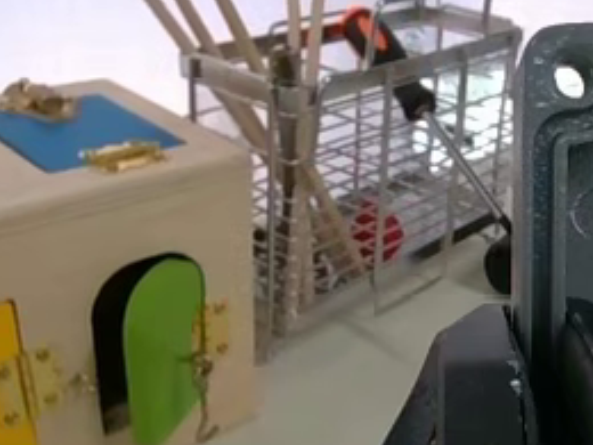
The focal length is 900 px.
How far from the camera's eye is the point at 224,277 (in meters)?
0.386

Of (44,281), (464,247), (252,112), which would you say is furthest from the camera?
(464,247)

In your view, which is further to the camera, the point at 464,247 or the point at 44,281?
the point at 464,247

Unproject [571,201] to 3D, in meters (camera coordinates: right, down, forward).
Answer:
(0.032, -0.003, 0.102)

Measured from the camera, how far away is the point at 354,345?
47.4 cm

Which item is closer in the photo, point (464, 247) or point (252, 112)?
point (252, 112)

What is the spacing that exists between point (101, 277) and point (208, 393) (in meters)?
0.079

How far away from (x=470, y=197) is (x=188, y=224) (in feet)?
0.819

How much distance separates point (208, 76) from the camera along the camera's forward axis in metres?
0.441

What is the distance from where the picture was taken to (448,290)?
0.528 metres

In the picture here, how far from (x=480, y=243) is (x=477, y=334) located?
1.630ft

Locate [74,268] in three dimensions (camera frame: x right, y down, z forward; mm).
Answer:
(-79, 17, 342)

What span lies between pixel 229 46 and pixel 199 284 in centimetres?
13.7

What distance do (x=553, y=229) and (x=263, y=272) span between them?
0.386 metres

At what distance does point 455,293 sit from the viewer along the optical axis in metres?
0.524

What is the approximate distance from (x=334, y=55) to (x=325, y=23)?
0.064 ft

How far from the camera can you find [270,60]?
19.09 inches

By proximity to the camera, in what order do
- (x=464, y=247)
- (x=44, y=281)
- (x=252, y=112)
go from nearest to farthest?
(x=44, y=281)
(x=252, y=112)
(x=464, y=247)

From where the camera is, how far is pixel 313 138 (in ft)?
1.477

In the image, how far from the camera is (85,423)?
0.364 metres

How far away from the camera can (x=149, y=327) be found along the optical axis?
359 mm

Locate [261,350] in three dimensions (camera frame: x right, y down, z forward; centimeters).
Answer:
(-1.7, 6.5, 46.5)
